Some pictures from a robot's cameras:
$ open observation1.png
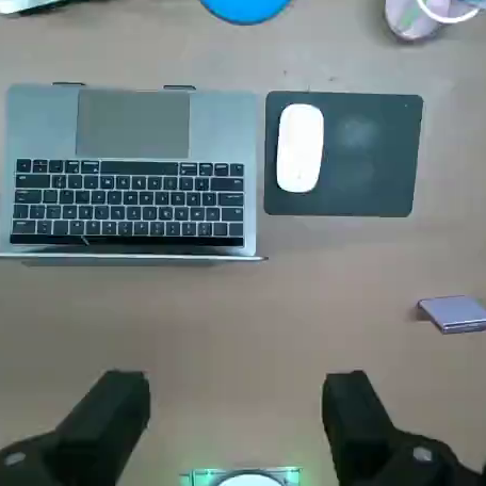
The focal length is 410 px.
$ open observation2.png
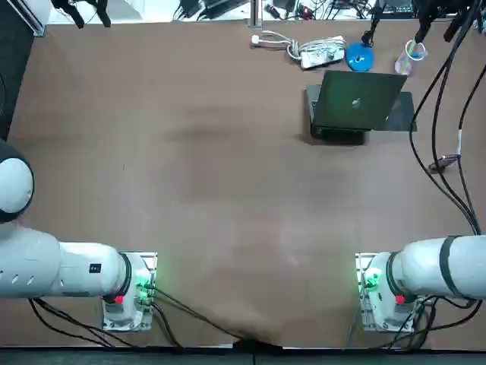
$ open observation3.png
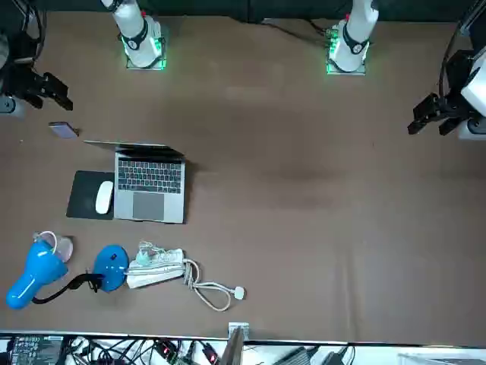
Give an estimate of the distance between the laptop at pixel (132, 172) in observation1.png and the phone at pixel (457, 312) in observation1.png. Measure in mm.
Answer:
465
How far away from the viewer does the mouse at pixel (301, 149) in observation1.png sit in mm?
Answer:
530
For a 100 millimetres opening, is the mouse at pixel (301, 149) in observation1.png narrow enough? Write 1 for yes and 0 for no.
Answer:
1
